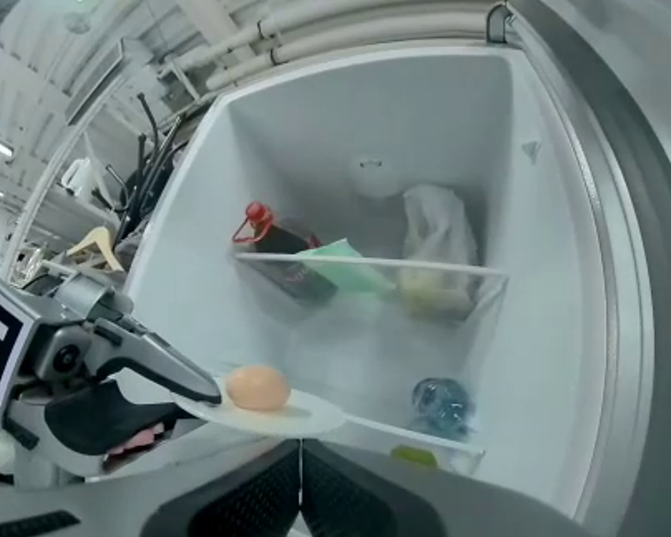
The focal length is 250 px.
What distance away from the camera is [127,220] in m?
0.593

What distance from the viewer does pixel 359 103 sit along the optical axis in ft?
1.196

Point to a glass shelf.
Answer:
(434, 441)

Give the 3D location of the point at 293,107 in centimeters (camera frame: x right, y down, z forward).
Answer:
(-6.1, -26.3, 38.6)

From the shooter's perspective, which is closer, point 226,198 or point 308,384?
point 226,198

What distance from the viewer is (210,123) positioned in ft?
1.198

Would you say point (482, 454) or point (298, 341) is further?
point (298, 341)

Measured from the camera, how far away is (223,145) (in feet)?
1.277

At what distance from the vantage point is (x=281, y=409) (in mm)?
174

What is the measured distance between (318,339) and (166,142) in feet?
2.543

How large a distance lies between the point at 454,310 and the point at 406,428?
0.871 ft

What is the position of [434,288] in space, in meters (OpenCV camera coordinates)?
(0.164, 0.029, 0.413)

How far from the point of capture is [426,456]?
0.341m

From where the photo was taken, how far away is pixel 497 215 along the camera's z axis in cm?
35.0

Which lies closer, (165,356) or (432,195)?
(165,356)

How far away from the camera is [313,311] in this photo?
63.6 cm

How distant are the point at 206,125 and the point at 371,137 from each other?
10.37 inches

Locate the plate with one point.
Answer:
[284,416]

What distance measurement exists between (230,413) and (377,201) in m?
0.486
